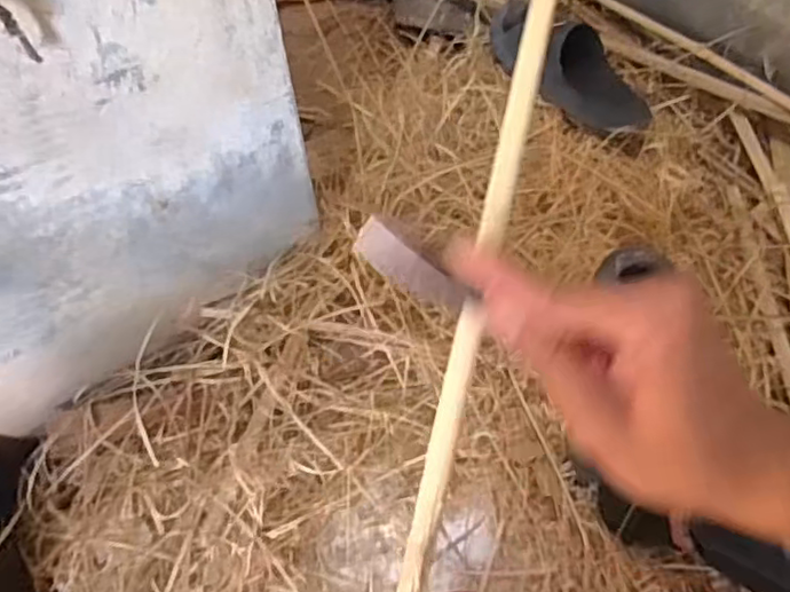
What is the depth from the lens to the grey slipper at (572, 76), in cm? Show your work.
Edges: (498, 10), (649, 127)
True size across the view: about 27.2 cm
Size in pixels = sqrt((649 - 498)^2 + (127 - 10)^2) = 191 px
Focal length: about 710 px
Distance from the camera = focal length * true size / size in pixels = 710 * 27.2 / 191 = 101.1 cm
